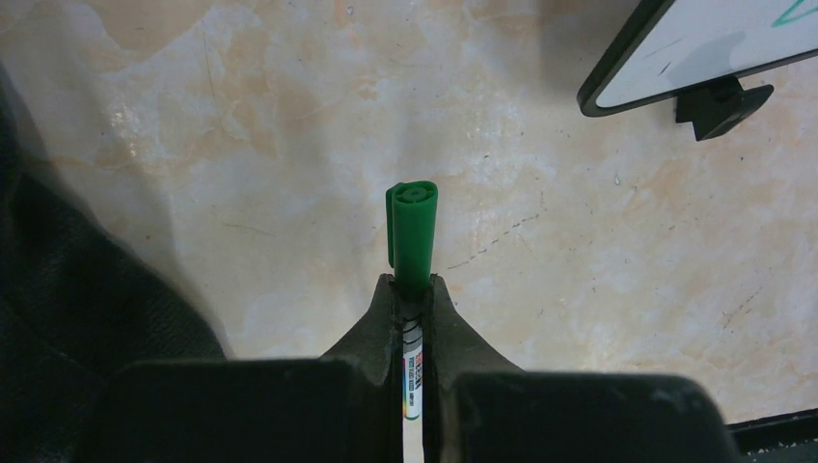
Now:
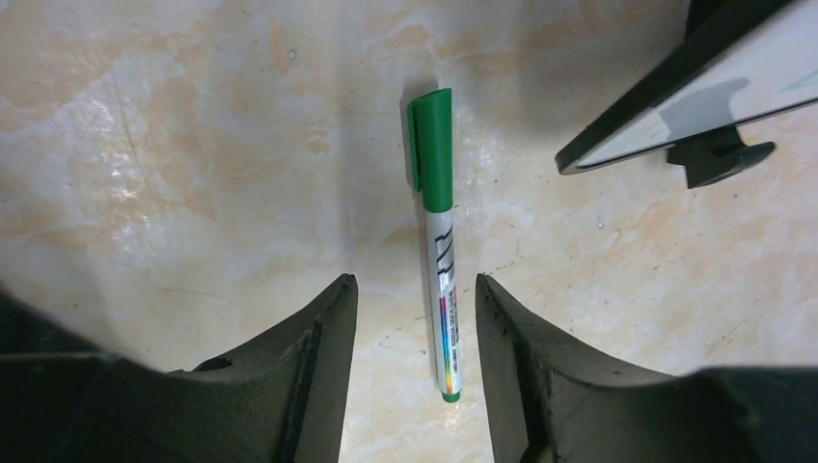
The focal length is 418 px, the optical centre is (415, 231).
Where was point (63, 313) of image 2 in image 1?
[136, 244]
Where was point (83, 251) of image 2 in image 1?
[160, 183]
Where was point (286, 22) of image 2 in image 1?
out of view
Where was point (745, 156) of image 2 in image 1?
[746, 98]
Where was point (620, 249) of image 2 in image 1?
[637, 207]
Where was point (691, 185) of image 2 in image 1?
[699, 139]
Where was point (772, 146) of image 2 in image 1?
[770, 88]
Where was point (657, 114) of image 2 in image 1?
[666, 25]
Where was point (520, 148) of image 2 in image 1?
[543, 103]
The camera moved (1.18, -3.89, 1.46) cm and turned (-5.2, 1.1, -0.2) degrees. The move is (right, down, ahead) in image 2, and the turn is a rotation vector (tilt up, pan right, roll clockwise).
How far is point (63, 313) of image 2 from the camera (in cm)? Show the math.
Match in image 1: (136, 244)
Lens distortion: small
With the camera's turn undone = (136, 244) rotated by (5.2, -1.1, 0.2) degrees = (124, 205)
Disparity in y = 205 - 313 = -108 px
Pixels from centre = 205 - 231 = -26 px
Depth = (focal length * move down - pixels from centre * move ahead) / disparity = (418 * (-3.89) - (-26) * 1.46) / (-108) = (-1626.02 - (-37.96)) / (-108) = -1588.06 / (-108) = 14.7 cm
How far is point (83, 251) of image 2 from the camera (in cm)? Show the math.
Match in image 1: (160, 183)
Lens distortion: small
With the camera's turn undone = (160, 183) rotated by (5.2, -1.1, 0.2) degrees = (145, 142)
Disparity in y = 142 - 251 = -109 px
Pixels from centre = 142 - 231 = -89 px
Depth = (focal length * move down - pixels from centre * move ahead) / disparity = (418 * (-3.89) - (-89) * 1.46) / (-109) = (-1626.02 - (-129.94)) / (-109) = -1496.08 / (-109) = 13.7 cm
